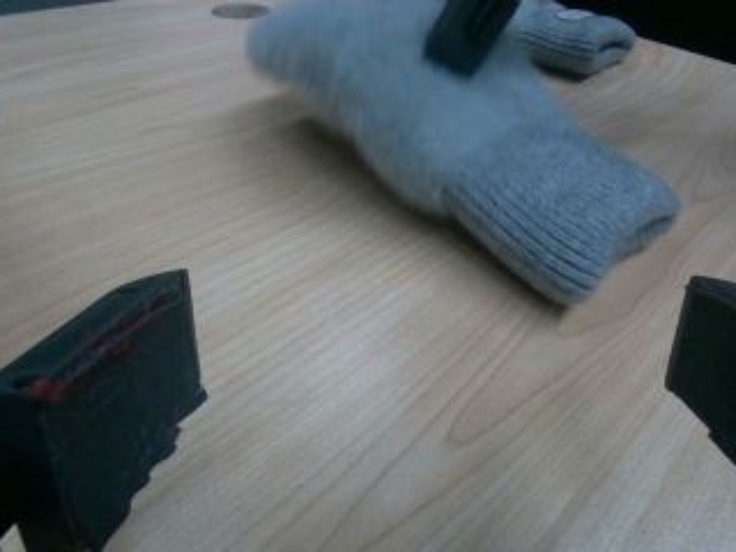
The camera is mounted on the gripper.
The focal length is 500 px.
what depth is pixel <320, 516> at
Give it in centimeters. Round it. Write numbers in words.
twelve centimetres

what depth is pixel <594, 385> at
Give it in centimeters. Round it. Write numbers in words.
fifteen centimetres

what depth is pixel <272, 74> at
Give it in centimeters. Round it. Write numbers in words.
twenty-three centimetres

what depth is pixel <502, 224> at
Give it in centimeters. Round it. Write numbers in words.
eighteen centimetres

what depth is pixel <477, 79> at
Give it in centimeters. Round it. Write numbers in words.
twenty centimetres

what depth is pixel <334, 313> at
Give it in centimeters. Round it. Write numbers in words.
seventeen centimetres

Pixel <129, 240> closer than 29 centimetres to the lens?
yes

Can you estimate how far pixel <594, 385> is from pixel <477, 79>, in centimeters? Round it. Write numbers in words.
thirteen centimetres

